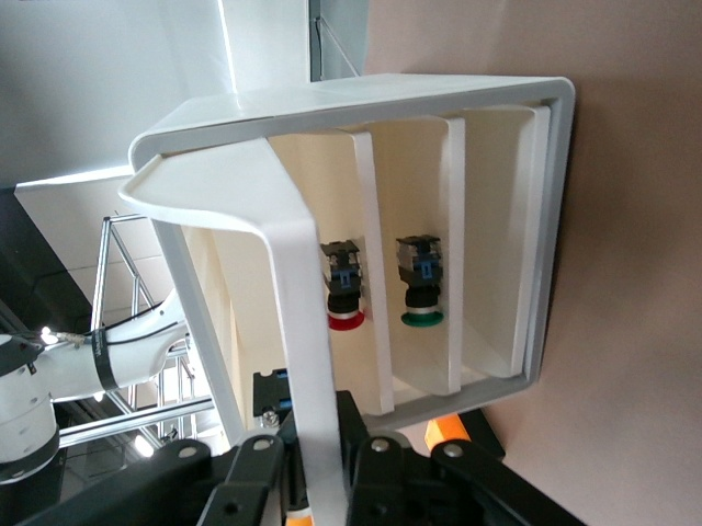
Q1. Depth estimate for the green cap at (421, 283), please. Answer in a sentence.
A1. From the lens, the green cap at (421, 283) is about 367 mm away.

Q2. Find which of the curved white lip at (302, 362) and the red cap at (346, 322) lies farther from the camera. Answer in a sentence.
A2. Of the curved white lip at (302, 362) and the red cap at (346, 322), the more remote from the camera is the red cap.

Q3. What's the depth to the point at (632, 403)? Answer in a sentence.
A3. The range from the camera to the point at (632, 403) is 305 mm.

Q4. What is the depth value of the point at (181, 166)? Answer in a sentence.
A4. In camera coordinates, the point at (181, 166) has a depth of 196 mm.

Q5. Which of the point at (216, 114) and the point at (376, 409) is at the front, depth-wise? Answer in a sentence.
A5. Of the point at (216, 114) and the point at (376, 409), nearest the camera position is the point at (216, 114).

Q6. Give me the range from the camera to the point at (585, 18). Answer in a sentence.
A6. The estimated depth of the point at (585, 18) from the camera is 281 mm.

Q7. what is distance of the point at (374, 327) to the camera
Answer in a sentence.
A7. Seen from the camera, the point at (374, 327) lies at a depth of 343 mm.

